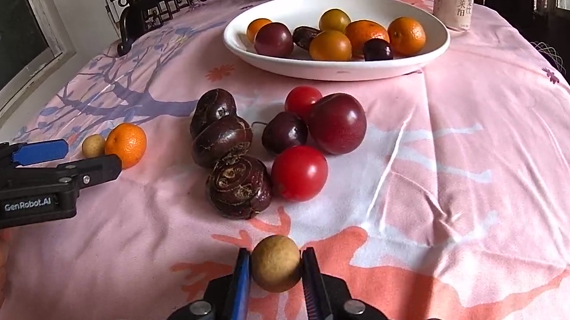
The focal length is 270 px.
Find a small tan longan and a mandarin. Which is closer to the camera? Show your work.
Small tan longan: at (276, 262), depth ~ 11.0 cm
Mandarin: at (127, 145), depth ~ 19.1 cm
Compare the depths: 11.0 < 19.1
Closer: small tan longan
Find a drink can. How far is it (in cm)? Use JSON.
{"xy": [455, 0], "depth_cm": 26.0}
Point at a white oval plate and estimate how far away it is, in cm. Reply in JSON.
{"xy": [425, 58], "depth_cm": 18.3}
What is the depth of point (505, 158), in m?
0.15
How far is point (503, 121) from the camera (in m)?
0.17
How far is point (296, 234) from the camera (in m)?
0.15
